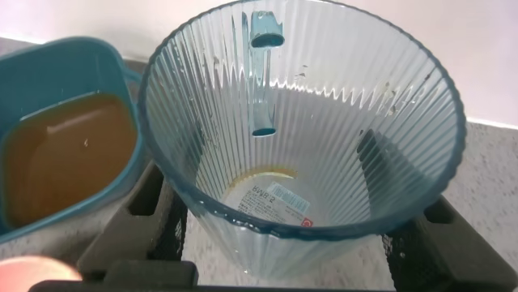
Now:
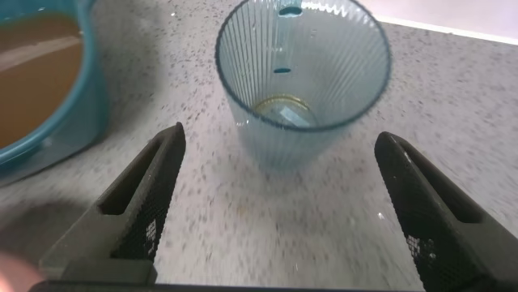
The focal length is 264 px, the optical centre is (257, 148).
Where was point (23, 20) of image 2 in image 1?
[82, 100]
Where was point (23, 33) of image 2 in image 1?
[82, 109]
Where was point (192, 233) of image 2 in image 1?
[200, 257]
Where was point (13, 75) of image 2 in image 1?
[73, 139]
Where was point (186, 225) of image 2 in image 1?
[196, 251]
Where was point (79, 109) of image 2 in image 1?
[131, 171]
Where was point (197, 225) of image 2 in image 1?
[204, 251]
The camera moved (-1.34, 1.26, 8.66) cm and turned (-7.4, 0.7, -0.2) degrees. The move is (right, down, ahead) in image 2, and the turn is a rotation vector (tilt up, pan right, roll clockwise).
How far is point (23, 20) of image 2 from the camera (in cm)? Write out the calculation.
Match in image 1: (82, 100)
Lens distortion: small
Without the rotation = (82, 100) rotated by (7.4, -0.7, 0.2) degrees = (72, 62)
Parallax in x = 72 - 23 = 49 px
Pixels from centre = 72 - 257 = -185 px
Depth = (focal length * move right - pixels from centre * move ahead) / parallax = (264 * (-1.34) - (-185) * 8.66) / 49 = (-353.76 - (-1602.1)) / 49 = 1248.34 / 49 = 25.5 cm
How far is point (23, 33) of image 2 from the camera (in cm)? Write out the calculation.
Match in image 1: (82, 109)
Lens distortion: small
Without the rotation = (82, 109) rotated by (7.4, -0.7, 0.2) degrees = (72, 72)
Parallax in x = 72 - 23 = 49 px
Pixels from centre = 72 - 257 = -185 px
Depth = (focal length * move right - pixels from centre * move ahead) / parallax = (264 * (-1.34) - (-185) * 8.66) / 49 = (-353.76 - (-1602.1)) / 49 = 1248.34 / 49 = 25.5 cm
